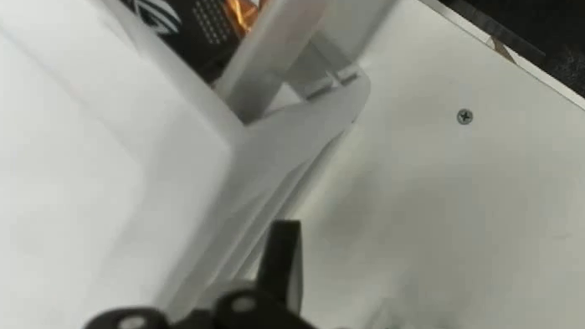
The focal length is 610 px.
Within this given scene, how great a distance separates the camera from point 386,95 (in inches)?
12.00

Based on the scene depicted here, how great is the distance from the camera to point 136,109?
0.500 ft

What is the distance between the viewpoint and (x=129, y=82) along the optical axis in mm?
151

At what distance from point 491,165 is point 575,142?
40 millimetres

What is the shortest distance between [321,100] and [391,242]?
0.13m

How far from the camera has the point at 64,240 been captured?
6.63 inches

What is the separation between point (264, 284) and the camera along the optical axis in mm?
125

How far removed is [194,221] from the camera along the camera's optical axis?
0.514ft

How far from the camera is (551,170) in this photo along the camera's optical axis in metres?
0.29

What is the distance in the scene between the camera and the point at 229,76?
15.9 cm

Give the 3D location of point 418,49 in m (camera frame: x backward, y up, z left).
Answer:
(-0.296, 0.055, -0.061)

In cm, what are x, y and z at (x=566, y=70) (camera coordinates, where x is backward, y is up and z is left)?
(-99.7, 15.7, -45.7)

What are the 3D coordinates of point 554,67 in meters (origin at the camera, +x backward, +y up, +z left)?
(-1.002, 0.163, -0.438)

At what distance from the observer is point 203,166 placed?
0.15m

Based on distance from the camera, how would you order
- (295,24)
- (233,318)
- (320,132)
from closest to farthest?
1. (233,318)
2. (295,24)
3. (320,132)

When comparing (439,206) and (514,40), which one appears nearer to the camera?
(439,206)

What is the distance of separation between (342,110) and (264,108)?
8.7 cm

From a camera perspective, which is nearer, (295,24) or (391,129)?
(295,24)

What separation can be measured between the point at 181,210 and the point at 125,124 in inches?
0.97

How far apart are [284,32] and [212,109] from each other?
31mm

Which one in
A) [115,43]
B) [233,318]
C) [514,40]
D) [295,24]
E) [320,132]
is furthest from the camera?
[514,40]

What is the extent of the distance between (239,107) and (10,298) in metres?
0.08

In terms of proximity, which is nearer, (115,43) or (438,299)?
(115,43)
